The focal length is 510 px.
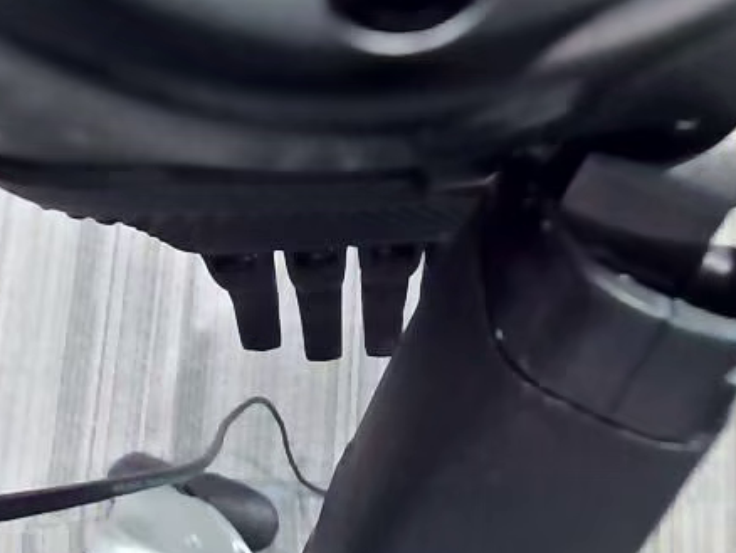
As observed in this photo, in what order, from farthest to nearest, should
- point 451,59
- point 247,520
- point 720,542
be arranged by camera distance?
point 720,542 → point 247,520 → point 451,59

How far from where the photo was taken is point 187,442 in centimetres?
62.4

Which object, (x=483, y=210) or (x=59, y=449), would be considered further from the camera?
(x=59, y=449)

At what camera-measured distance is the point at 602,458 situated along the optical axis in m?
0.06

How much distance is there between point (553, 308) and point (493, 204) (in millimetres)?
15

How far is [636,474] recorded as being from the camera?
0.06m

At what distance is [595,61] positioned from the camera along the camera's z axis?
52 millimetres

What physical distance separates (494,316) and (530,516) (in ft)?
0.10

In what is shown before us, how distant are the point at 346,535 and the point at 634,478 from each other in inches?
1.82

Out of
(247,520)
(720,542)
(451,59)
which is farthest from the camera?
(720,542)

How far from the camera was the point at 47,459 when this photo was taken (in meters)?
0.60

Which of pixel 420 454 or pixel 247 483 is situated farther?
pixel 247 483

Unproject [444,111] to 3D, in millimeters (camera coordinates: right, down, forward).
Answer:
(8, -17, 56)

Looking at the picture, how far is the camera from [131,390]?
0.62 metres

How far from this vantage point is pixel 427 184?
0.217ft

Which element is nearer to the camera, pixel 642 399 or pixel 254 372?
pixel 642 399

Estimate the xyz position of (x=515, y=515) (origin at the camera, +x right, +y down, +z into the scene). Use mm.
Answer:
(20, 33, 66)

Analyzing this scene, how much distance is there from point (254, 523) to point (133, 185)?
60.0 centimetres

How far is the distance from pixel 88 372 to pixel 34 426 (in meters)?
0.09

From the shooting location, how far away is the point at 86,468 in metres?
0.60

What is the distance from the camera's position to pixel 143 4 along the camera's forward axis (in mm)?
49

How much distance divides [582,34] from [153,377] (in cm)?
66.2

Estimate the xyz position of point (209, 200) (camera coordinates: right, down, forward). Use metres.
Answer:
(-0.021, -0.010, 0.070)
